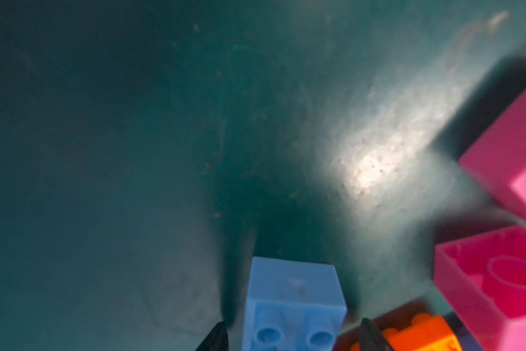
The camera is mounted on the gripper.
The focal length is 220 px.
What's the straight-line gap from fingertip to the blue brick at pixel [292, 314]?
3.2 cm.

